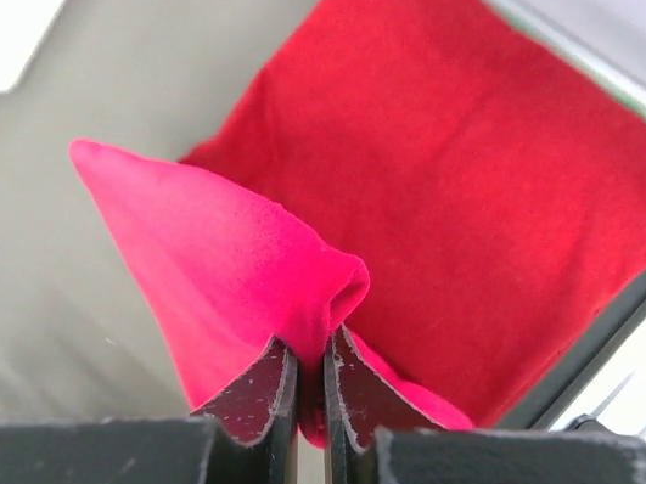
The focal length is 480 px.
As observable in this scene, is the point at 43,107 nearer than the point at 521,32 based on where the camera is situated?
No

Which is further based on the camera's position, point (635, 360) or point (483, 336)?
point (635, 360)

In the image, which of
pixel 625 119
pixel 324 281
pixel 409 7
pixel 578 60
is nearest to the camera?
pixel 324 281

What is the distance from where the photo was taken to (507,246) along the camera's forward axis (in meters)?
0.267

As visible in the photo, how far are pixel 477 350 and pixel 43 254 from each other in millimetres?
343

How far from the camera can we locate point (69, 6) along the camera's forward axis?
39.7 centimetres

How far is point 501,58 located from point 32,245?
0.377 metres

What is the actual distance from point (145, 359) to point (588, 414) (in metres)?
0.321

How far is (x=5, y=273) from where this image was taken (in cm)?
39.4

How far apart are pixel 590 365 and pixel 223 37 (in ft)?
1.176

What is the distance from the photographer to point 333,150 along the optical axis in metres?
0.293

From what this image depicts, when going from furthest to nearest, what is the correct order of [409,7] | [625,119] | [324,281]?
[409,7]
[625,119]
[324,281]

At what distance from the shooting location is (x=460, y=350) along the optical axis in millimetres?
269

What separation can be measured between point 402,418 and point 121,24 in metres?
0.411

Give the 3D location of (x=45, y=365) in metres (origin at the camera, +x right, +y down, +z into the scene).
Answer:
(-0.226, 0.101, 0.382)

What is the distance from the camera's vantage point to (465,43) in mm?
284

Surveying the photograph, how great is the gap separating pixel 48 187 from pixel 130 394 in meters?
0.182

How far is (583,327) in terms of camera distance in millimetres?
259

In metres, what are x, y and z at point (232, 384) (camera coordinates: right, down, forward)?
(-0.017, 0.028, 0.091)

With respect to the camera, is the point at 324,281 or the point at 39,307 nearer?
the point at 324,281

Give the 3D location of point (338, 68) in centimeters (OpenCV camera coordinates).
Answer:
(1.0, -10.6, 29.6)

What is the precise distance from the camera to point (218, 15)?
0.373 metres

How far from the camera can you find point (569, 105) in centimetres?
26.7
